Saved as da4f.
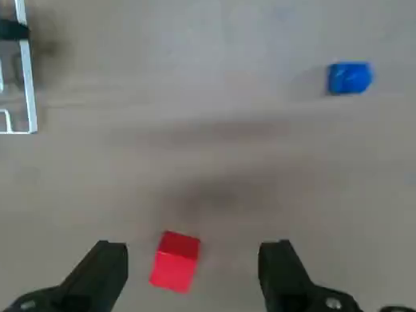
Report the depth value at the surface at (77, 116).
approx. 37.3 cm
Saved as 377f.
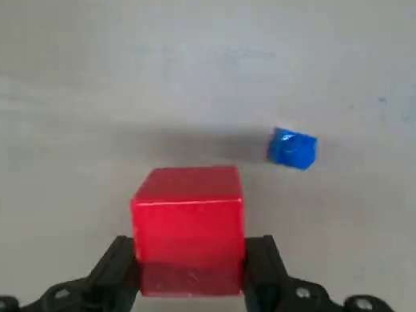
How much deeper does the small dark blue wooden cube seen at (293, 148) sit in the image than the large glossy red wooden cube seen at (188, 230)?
approx. 15.2 cm
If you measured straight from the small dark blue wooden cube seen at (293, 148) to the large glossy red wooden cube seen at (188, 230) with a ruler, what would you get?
approx. 17.7 cm
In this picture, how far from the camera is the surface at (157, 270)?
approx. 12.6 cm
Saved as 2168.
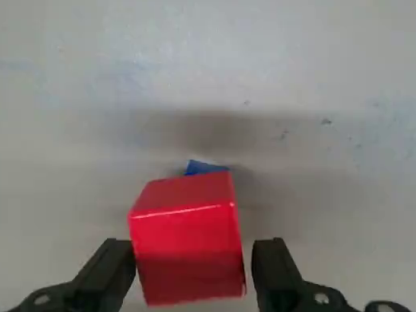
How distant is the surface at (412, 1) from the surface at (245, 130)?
approx. 14.7 cm
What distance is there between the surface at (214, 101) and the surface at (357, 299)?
approx. 20.5 cm
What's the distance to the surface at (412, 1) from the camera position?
approx. 20.9 cm
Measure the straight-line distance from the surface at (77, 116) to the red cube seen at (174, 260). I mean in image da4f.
approx. 20.8 cm
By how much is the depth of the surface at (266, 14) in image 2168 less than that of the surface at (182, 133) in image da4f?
15.9 cm
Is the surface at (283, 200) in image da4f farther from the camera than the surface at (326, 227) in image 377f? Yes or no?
yes
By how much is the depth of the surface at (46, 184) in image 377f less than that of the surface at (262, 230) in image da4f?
7.9 cm
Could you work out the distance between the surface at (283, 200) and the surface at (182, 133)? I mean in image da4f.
approx. 15.1 cm
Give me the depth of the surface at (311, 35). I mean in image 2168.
approx. 21.5 cm
